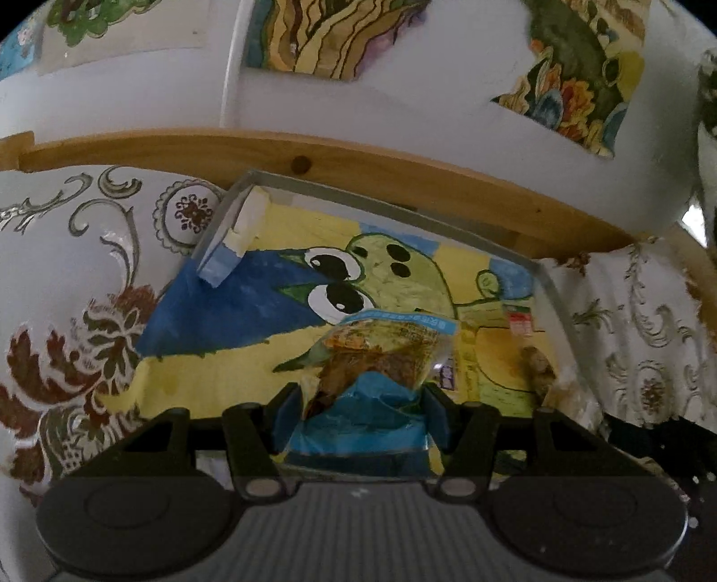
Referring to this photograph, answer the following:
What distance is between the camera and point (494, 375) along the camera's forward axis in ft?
0.852

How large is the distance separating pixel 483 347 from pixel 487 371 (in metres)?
0.026

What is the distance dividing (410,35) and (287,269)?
29.5 cm

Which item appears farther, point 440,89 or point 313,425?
point 440,89

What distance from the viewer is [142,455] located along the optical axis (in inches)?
2.45

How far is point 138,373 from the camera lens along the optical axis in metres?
0.141

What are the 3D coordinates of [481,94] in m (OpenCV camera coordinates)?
(0.146, -0.263, 0.321)

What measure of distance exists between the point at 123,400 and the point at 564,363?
1.240 feet

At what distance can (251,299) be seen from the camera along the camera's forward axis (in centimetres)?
23.6

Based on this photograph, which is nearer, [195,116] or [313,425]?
[313,425]

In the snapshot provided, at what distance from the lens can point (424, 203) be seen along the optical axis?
343mm

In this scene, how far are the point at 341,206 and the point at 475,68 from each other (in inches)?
9.46

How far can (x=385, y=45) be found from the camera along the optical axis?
0.278m

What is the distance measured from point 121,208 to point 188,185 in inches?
2.67

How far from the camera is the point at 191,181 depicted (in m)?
0.244

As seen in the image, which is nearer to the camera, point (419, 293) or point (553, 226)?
point (419, 293)

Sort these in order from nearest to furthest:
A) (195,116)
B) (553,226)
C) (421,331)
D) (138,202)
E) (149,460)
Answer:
(149,460), (421,331), (138,202), (195,116), (553,226)

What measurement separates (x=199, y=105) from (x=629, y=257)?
548 millimetres

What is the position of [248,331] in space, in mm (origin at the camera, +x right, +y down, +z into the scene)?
(-78, 14, 219)

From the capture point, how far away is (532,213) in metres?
0.360

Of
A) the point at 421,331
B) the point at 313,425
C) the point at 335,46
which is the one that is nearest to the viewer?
the point at 313,425

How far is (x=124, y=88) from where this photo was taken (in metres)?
0.248

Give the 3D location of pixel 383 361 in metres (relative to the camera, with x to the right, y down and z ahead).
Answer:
(0.010, 0.024, 0.154)
